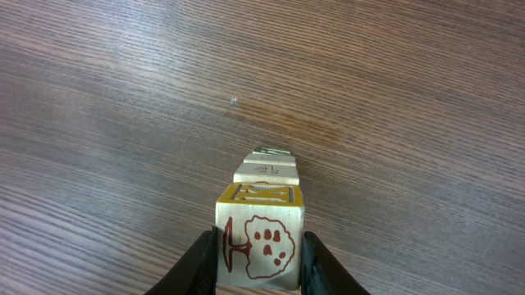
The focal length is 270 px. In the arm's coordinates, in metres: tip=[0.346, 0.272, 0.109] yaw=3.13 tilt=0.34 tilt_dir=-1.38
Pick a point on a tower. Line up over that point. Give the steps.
Tower: pixel (264, 171)
Where the gripper would land: (259, 244)
Gap right in the image ~ -0.001 m
Gap up in the image ~ 0.019 m
Image right, in the arm's axes = (cos(yaw), sin(yaw)) = (cos(3.13), sin(3.13)) = (-1.000, 0.012)
Image up, in the arm's axes = (-sin(yaw), cos(yaw)) = (-0.012, -1.000)
Move = gap right * image right + gap up * image up = -0.001 * (-1.000, 0.012) + 0.019 * (-0.012, -1.000) = (0.001, -0.019) m
Goal = tip + move = (0.346, 0.272) + (0.001, -0.019) = (0.347, 0.253) m
Length of the move = sqrt(0.001**2 + (-0.019)**2) = 0.019 m
Lined up already (within 0.02 m)? 0.019 < 0.02, so yes
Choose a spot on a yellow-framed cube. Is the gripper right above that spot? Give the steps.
Yellow-framed cube: pixel (258, 233)
Where the gripper would land: (259, 244)
Gap right in the image ~ 0.000 m
Gap up in the image ~ 0.006 m
Image right, in the arm's axes = (cos(yaw), sin(yaw)) = (cos(3.13), sin(3.13)) = (-1.000, 0.012)
Image up, in the arm's axes = (-sin(yaw), cos(yaw)) = (-0.012, -1.000)
Move = gap right * image right + gap up * image up = 0.000 * (-1.000, 0.012) + 0.006 * (-0.012, -1.000) = (0.000, -0.006) m
Goal = tip + move = (0.346, 0.272) + (0.000, -0.006) = (0.346, 0.266) m
Length of the move = sqrt(0.000**2 + (-0.006)**2) = 0.006 m
Lined up (within 0.02 m)? 0.006 < 0.02, so yes
